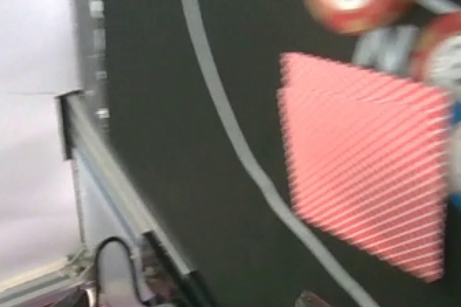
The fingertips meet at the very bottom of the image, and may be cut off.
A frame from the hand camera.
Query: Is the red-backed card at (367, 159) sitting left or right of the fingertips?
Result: Right
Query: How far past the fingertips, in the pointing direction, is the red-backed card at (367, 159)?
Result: 0.073 metres
